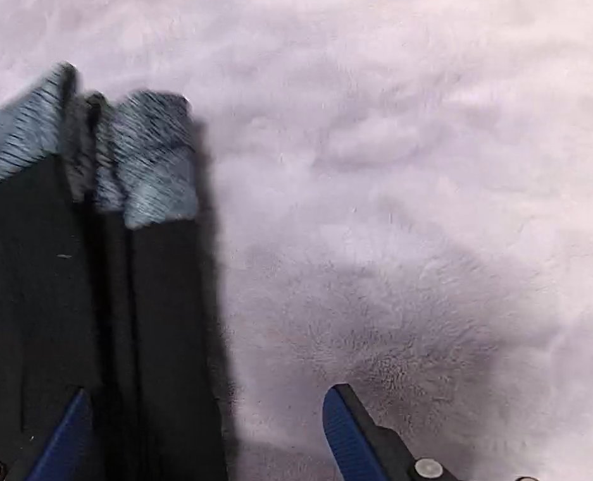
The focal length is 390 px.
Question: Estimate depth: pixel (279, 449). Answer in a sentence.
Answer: That's 0.141 metres.

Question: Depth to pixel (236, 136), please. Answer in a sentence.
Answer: I'd say 0.159 metres.

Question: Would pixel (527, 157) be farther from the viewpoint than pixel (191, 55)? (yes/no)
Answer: No.

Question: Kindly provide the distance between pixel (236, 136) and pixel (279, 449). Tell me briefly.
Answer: Estimated: 0.130 metres.

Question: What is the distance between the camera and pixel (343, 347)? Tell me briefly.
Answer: Depth: 0.141 metres.

